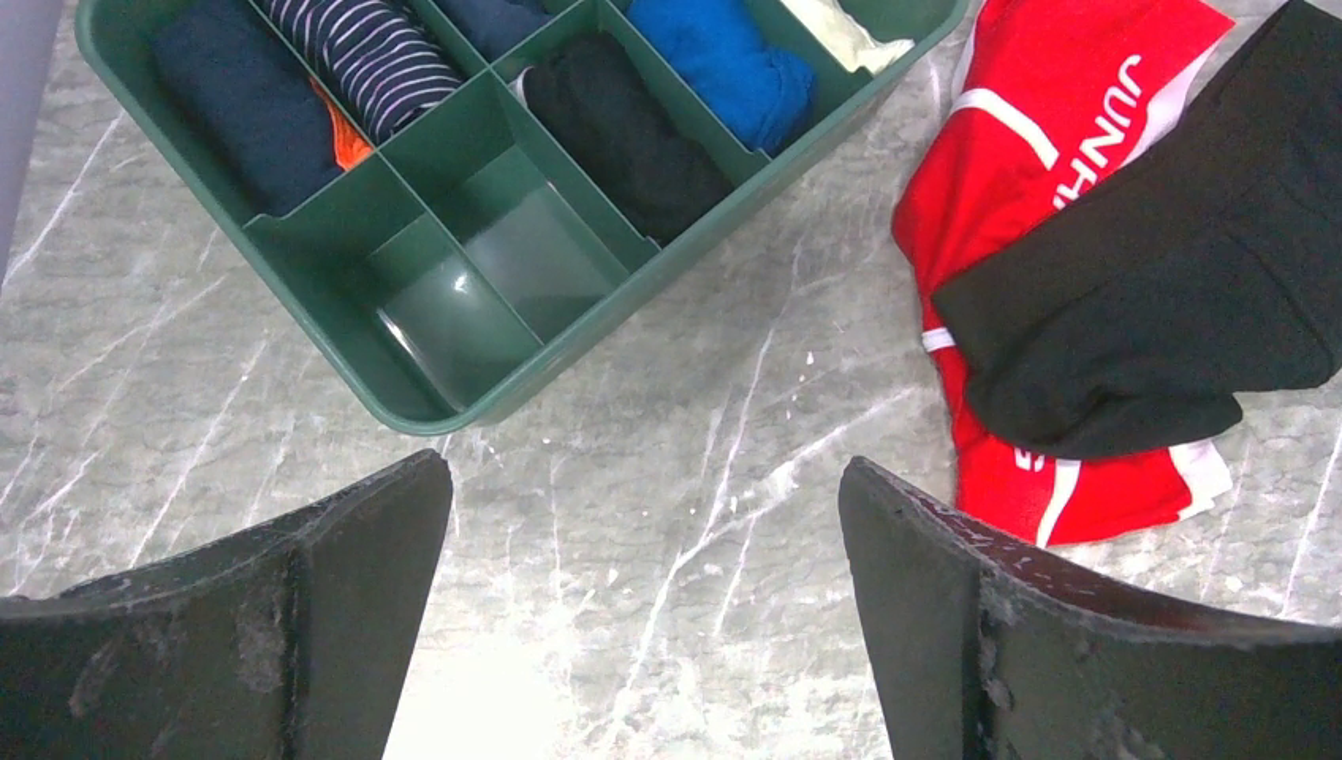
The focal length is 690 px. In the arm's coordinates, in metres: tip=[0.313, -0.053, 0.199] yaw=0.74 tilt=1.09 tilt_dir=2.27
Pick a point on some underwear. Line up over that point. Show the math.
Underwear: at (1069, 59)
Spot straight below the gripper: (630, 496)
Gap right in the image ≈ 0.214 m
Gap up in the image ≈ 0.215 m
Image right, in the arm's axes = (cos(yaw), sin(yaw)) = (cos(0.74), sin(0.74)) = (0.738, 0.674)
Image up, in the arm's axes = (-sin(yaw), cos(yaw)) = (-0.674, 0.738)
Move = gap right × image right + gap up × image up = 0.214 × (0.738, 0.674) + 0.215 × (-0.674, 0.738) = (0.013, 0.303) m
Goal = tip + move = (0.313, -0.053) + (0.013, 0.303) = (0.326, 0.250) m
Length of the move = √(0.013² + 0.303²) = 0.303 m
Lined up before the move (within 0.02 m)? 0.303 ≥ 0.02, so no
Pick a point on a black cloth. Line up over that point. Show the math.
Black cloth: at (1157, 307)
Spot straight below the gripper: (630, 496)
Gap right in the image ≈ 0.246 m
Gap up in the image ≈ 0.088 m
Image right, in the arm's axes = (cos(yaw), sin(yaw)) = (cos(0.74), sin(0.74)) = (0.738, 0.674)
Image up, in the arm's axes = (-sin(yaw), cos(yaw)) = (-0.674, 0.738)
Move = gap right × image right + gap up × image up = 0.246 × (0.738, 0.674) + 0.088 × (-0.674, 0.738) = (0.122, 0.231) m
Goal = tip + move = (0.313, -0.053) + (0.122, 0.231) = (0.435, 0.178) m
Length of the move = √(0.122² + 0.231²) = 0.261 m
Lined up before the move (within 0.02 m)? 0.261 ≥ 0.02, so no
